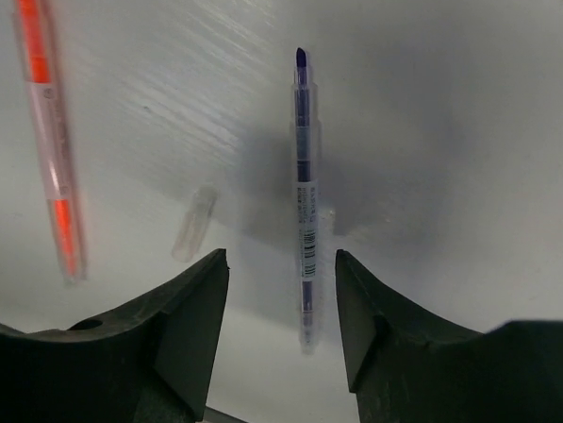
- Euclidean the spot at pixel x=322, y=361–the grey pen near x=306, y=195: 10.1 cm
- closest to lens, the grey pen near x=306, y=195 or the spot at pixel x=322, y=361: The grey pen near x=306, y=195
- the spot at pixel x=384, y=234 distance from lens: 15.5 cm
